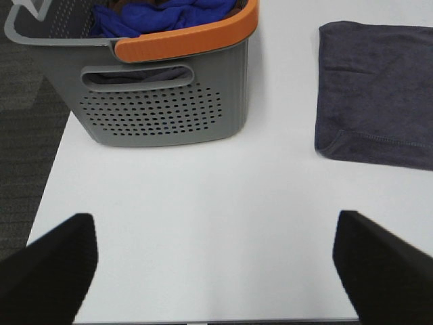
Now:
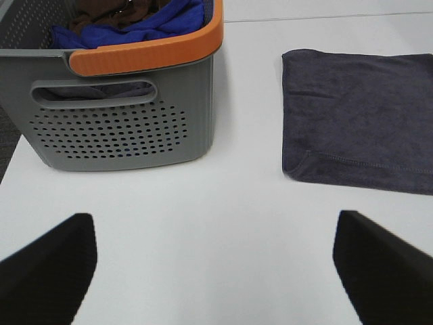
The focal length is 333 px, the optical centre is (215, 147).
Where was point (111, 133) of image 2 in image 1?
[152, 113]
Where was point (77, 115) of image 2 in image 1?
[121, 97]
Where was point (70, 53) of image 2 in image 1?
[115, 41]
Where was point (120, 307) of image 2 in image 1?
[163, 268]
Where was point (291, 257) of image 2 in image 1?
[320, 232]
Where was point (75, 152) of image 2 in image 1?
[120, 129]
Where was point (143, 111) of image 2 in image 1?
[181, 93]
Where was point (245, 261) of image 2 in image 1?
[276, 233]
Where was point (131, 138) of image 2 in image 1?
[170, 117]
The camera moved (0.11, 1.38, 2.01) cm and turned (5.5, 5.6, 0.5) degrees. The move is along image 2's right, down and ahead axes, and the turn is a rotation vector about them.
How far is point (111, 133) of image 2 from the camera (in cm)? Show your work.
Same point in image 1: (152, 113)
Lens distortion: small
With the camera's turn undone = (152, 113) rotated by (-5.5, -5.6, -0.5) degrees = (118, 145)
Disparity in y = 145 - 133 = 12 px
Pixels from centre = 145 - 147 = -2 px
Depth = (focal length * move down - pixels from centre * move ahead) / disparity = (333 * 1.38 - (-2) * 2.01) / 12 = (459.54 - (-4.02)) / 12 = 463.56 / 12 = 38.6 cm
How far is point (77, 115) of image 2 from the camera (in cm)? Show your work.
Same point in image 1: (121, 97)
Lens distortion: small
With the camera's turn undone = (121, 97) rotated by (-5.5, -5.6, -0.5) degrees = (86, 129)
Disparity in y = 129 - 115 = 14 px
Pixels from centre = 129 - 147 = -18 px
Depth = (focal length * move down - pixels from centre * move ahead) / disparity = (333 * 1.38 - (-18) * 2.01) / 14 = (459.54 - (-36.18)) / 14 = 495.72 / 14 = 35.4 cm
